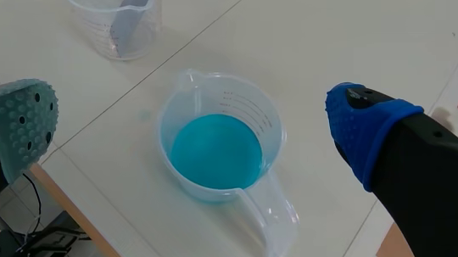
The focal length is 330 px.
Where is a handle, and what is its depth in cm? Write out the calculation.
Location: (277, 219)
Edges: (258, 224), (294, 209)
Size in pixels = √((294 - 258)² + (224 - 209)²) = 39 px
Actual size ≈ 2.6 cm
Distance from the camera = focal length × actual size / size in pixels = 330 × 2.6 / 39 = 22.0 cm
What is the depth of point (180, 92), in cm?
26.0
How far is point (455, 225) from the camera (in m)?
0.07
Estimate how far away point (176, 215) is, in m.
0.29
